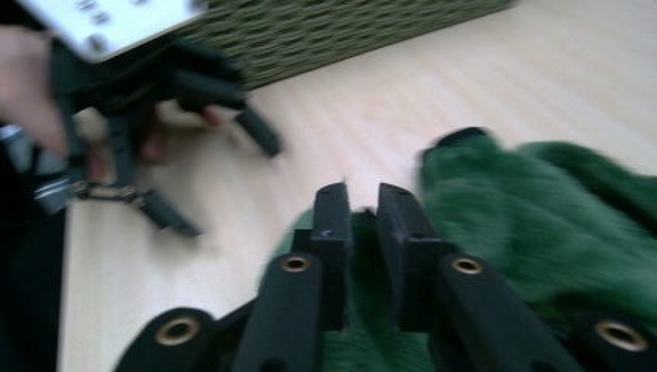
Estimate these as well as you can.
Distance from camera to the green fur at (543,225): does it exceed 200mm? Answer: no
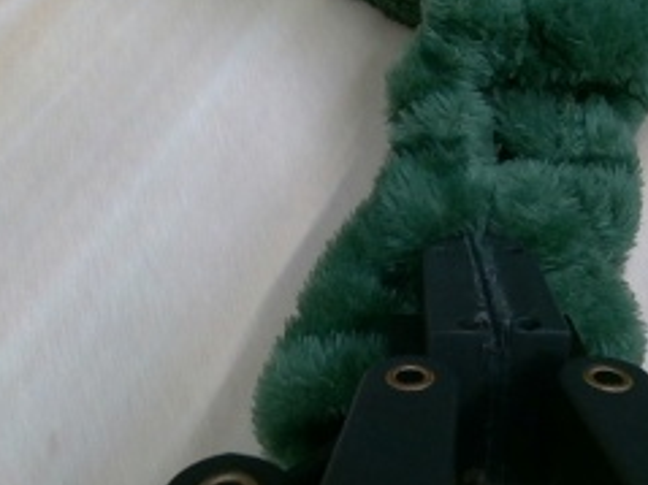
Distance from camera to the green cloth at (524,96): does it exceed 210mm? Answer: no
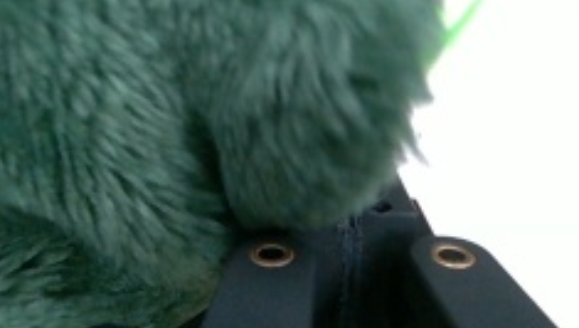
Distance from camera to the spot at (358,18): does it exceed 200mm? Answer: no
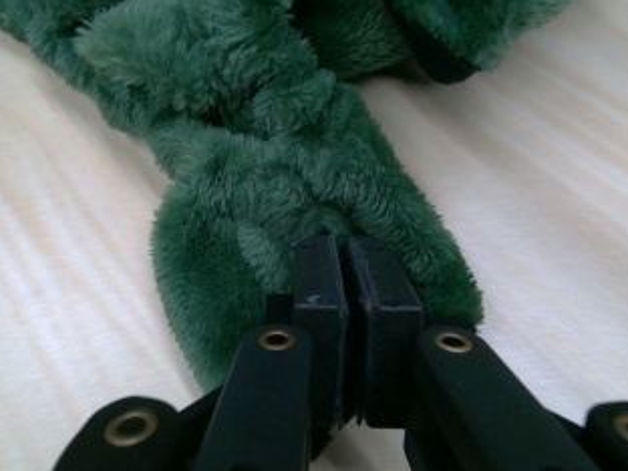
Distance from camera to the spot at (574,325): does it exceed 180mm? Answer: no
